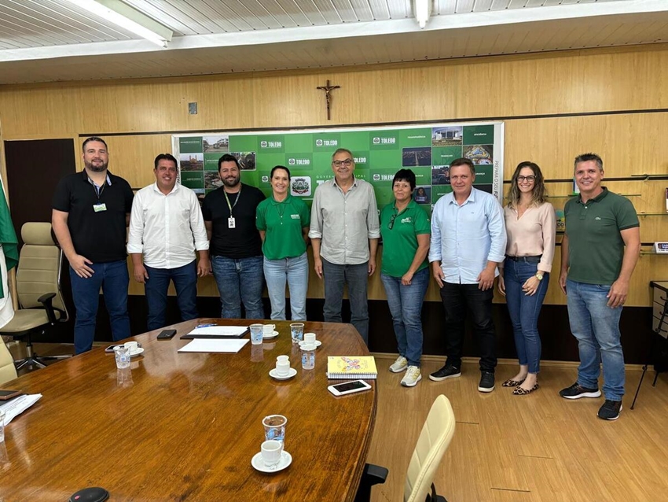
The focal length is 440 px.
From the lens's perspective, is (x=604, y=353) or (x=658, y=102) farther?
(x=658, y=102)

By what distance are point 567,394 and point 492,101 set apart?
2.37 meters

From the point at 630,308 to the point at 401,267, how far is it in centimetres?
194

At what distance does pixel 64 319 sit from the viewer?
3.77m

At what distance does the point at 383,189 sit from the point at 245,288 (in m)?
1.50

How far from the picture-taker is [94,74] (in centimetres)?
409

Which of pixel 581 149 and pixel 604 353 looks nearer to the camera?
pixel 604 353

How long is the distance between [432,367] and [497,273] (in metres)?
1.02

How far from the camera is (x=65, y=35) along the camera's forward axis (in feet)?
11.0

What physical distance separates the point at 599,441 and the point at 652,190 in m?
2.12

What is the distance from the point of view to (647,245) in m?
3.58

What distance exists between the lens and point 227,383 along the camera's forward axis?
1723 mm

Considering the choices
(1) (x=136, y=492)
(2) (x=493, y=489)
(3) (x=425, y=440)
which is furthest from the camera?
(2) (x=493, y=489)

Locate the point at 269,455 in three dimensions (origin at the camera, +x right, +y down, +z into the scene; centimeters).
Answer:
(-17, 54, 117)

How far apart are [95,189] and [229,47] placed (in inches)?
59.9

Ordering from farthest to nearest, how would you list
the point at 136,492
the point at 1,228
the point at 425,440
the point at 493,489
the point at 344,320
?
the point at 344,320 → the point at 1,228 → the point at 493,489 → the point at 425,440 → the point at 136,492

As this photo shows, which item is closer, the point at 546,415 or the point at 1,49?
the point at 546,415

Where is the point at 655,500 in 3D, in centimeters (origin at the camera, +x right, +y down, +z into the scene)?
(152, 118, 210)

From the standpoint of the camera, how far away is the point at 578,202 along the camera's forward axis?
9.78ft

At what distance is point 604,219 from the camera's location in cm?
280

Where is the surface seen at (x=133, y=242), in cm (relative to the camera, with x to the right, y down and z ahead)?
(-163, -7, 361)

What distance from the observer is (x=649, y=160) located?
11.7ft

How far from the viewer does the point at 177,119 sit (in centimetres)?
423
